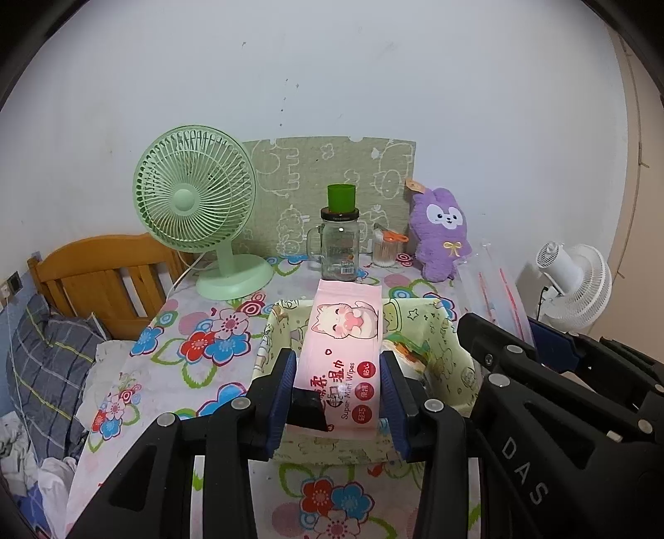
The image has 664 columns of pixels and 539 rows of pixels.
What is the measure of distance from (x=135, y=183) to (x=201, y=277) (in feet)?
0.837

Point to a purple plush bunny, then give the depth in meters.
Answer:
[440,231], 0.493 meters

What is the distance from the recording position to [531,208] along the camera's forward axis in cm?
58.3

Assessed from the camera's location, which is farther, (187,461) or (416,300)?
(416,300)

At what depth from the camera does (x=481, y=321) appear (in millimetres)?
106

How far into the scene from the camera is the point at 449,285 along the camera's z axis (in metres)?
0.502

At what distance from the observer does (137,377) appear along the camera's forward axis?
28.4 centimetres

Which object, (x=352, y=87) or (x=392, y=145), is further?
(x=392, y=145)

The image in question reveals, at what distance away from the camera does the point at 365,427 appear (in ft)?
0.326

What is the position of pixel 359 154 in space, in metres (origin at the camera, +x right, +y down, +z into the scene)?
(0.055, -0.302, 0.511)

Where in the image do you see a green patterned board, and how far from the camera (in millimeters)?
(328,166), 521 millimeters

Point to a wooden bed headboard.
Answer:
(99, 274)

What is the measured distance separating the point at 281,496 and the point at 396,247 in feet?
1.650

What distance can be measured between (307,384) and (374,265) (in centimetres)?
48.6

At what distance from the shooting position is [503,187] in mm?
553

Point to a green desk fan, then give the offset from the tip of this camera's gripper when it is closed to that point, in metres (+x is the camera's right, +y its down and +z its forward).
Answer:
[194,199], offset (-0.203, -0.167, 0.184)

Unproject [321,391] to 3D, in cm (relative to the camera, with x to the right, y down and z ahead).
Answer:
(-0.6, 4.5, 10.7)

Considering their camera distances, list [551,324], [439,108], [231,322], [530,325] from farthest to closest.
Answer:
[551,324]
[439,108]
[231,322]
[530,325]

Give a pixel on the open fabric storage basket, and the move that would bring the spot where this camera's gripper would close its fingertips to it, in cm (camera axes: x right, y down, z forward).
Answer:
(448, 352), offset (11.8, 3.0, 11.1)

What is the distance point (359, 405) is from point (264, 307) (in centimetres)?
36.6

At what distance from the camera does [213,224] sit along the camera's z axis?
355 mm

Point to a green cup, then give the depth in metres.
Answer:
(341,197), 0.434 metres

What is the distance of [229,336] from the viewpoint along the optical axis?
375 millimetres
